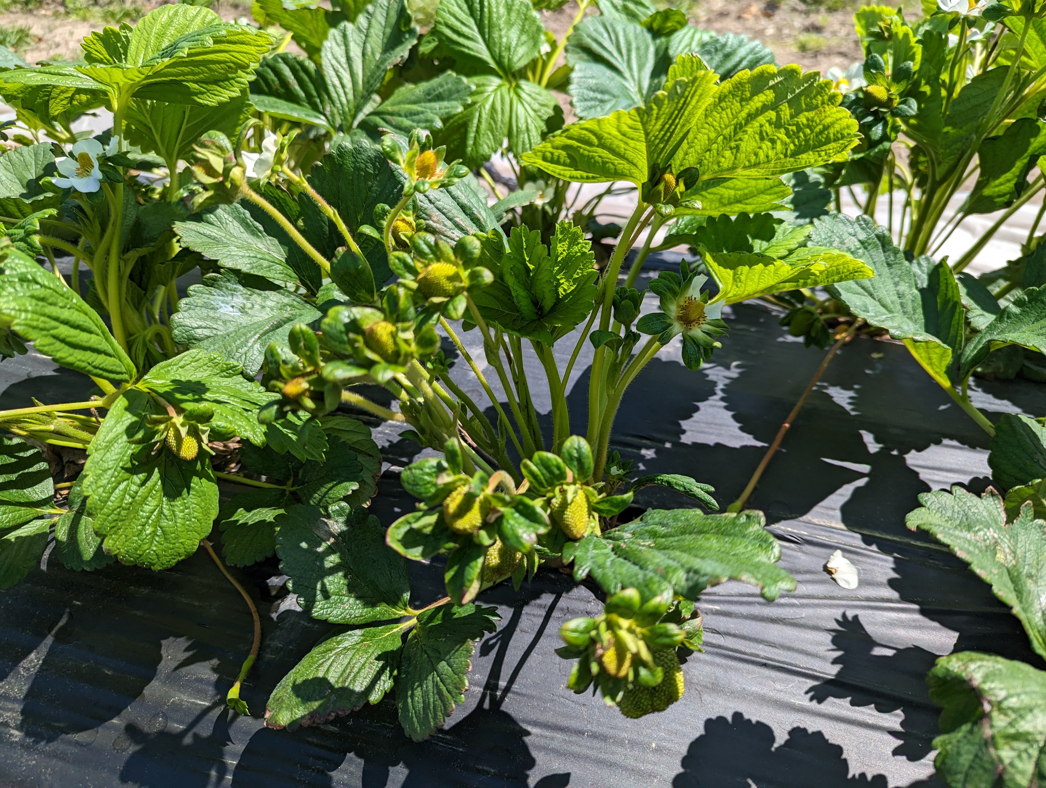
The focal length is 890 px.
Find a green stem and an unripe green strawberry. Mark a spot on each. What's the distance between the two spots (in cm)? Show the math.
Green stem: pixel (606, 321), depth ≈ 30.0 cm
Unripe green strawberry: pixel (655, 694), depth ≈ 24.5 cm
Gap in the image plane ≈ 10.7 cm
Depth gap = 30.0 − 24.5 = 5.5 cm
Distance = √(gap in the image plane² + depth gap²) = √(10.7² + 5.5²) = 12.0 cm
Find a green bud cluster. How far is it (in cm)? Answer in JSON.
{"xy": [470, 522], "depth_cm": 22.4}
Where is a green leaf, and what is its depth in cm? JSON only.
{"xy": [682, 555], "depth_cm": 23.7}
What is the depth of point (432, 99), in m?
0.397
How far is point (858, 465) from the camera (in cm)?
36.8
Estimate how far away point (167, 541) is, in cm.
27.0
